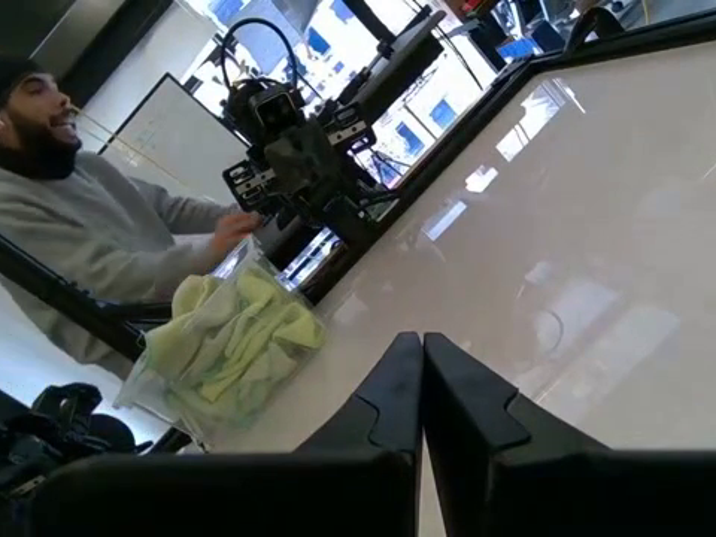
Is the spot at pixel <236, 431> in excess of 500mm from the lens? yes
Along the viewing direction, how far away is the spot at pixel <497, 217>? Estimated at 507mm.
I need the depth offset of the spot at pixel <348, 328> relative to the spot at pixel <609, 390>, please. 351mm.
Distance of the spot at pixel <306, 118> from the lens? The depth is 611mm.
How far away does the spot at pixel <679, 364> sit from the point where this was shot? 241mm from the camera.
